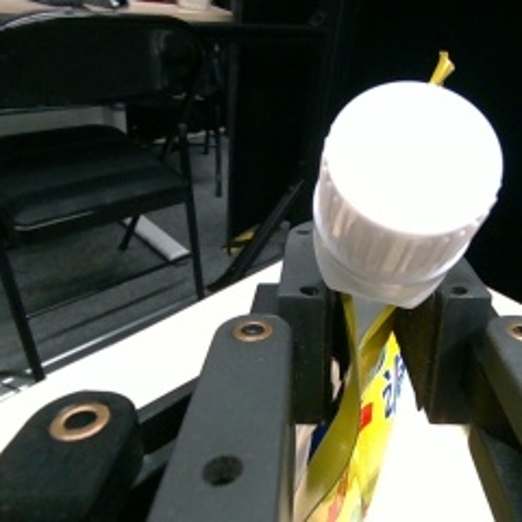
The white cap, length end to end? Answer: Looks like 34 mm.
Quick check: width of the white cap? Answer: Somewhere near 24 mm.
